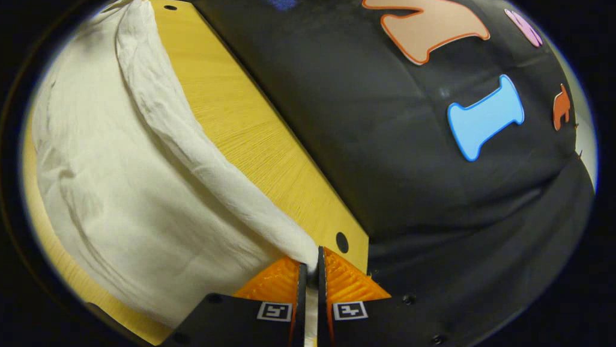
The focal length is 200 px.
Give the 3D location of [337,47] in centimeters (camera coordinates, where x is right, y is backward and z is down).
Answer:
(6.9, -35.8, -33.3)

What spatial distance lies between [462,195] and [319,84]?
55.2 cm

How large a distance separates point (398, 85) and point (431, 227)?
53.0cm

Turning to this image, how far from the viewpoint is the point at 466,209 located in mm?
474

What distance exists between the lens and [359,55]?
35.4cm

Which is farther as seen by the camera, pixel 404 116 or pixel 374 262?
pixel 374 262

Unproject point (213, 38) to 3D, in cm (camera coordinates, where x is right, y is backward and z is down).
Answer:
(-27.8, -37.4, -43.8)

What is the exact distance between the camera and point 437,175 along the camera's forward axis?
1.439 feet

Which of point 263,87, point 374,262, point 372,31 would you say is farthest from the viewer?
point 374,262

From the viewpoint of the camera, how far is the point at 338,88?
0.411 m

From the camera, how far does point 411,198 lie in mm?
496

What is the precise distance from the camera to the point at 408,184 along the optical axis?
47.7 cm

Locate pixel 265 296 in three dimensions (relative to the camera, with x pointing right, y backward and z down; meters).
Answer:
(-0.021, -0.073, 0.067)

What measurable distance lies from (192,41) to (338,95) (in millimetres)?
401

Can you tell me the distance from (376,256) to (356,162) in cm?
45.7

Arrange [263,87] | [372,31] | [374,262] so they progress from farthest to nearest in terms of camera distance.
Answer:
[374,262] → [263,87] → [372,31]

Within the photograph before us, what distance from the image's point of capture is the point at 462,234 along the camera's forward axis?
1.779 feet

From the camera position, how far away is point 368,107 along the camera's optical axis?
1.353 feet

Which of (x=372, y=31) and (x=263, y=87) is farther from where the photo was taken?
(x=263, y=87)

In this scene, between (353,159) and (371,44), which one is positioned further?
(353,159)

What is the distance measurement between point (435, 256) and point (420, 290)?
0.169 metres

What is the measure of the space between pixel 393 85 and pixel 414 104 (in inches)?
2.79

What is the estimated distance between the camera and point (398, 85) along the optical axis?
0.362 meters
